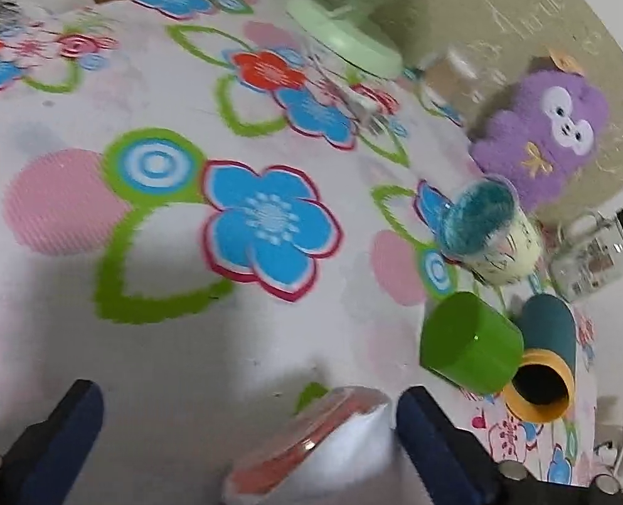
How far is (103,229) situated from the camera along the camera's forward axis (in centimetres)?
14.9

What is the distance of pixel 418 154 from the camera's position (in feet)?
1.180

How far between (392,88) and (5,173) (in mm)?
404

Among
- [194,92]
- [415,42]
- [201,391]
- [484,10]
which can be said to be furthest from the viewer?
[415,42]

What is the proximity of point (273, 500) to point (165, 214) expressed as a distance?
5.17 inches

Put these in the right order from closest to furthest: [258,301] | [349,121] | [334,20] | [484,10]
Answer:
[258,301], [349,121], [334,20], [484,10]

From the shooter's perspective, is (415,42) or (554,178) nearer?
(554,178)

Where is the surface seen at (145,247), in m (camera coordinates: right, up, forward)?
(-0.072, 0.003, 0.157)

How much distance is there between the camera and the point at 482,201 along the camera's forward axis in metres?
0.303

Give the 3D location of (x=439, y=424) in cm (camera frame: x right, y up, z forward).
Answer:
(3.6, -4.5, 9.2)

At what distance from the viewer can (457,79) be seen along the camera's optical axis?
0.454 meters

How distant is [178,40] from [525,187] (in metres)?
0.421

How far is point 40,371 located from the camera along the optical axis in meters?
0.108

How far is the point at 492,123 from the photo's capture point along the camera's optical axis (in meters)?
0.442

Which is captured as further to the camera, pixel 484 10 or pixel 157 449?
pixel 484 10

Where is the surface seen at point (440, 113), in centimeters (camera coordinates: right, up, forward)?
(17.7, 18.5, 47.5)

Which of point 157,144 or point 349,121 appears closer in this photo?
point 157,144

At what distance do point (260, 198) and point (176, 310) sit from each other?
0.083 metres

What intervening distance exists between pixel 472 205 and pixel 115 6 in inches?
13.09

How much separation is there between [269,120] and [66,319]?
0.184 meters

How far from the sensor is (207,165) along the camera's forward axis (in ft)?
0.658

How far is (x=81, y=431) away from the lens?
0.079 meters

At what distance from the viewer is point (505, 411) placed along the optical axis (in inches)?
10.05
